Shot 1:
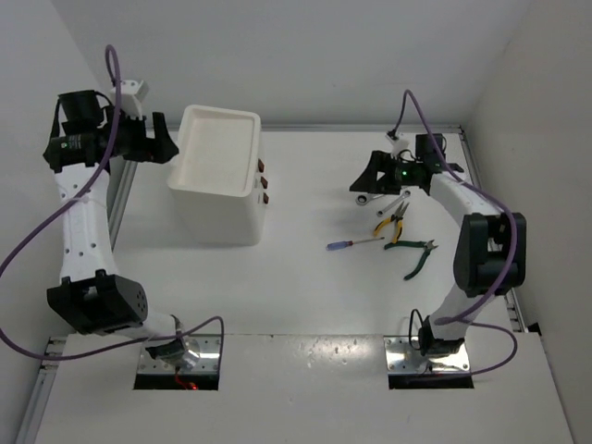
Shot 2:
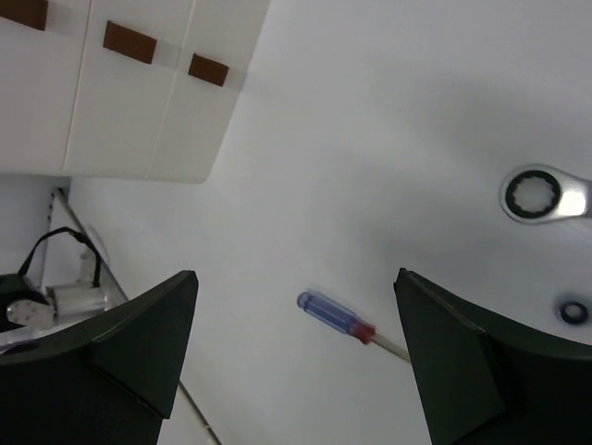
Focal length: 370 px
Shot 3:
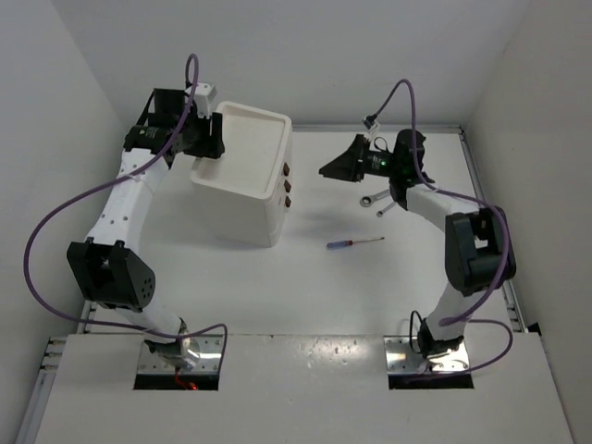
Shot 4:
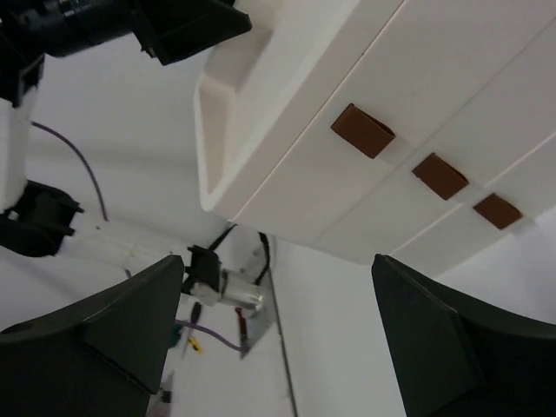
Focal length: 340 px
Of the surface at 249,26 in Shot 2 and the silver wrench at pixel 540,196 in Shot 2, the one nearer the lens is the silver wrench at pixel 540,196 in Shot 2.
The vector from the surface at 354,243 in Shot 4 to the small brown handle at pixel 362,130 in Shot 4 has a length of 129 millimeters.
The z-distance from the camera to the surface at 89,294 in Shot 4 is 1086 millimeters.
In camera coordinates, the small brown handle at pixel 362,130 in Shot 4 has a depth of 209 millimeters.
